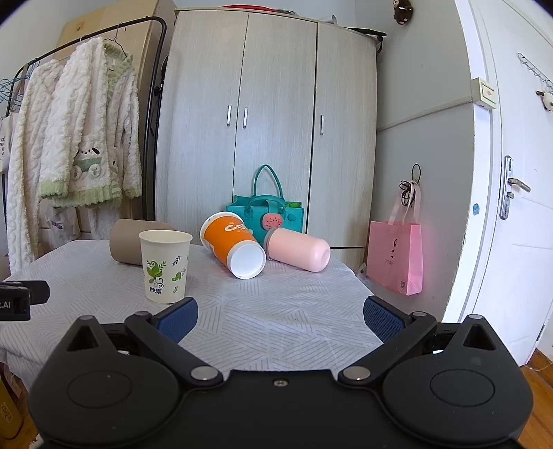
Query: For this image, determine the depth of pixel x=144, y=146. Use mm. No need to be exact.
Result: 960mm
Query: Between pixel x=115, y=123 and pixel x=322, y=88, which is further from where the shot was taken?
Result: Pixel x=322, y=88
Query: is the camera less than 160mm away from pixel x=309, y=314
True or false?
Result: False
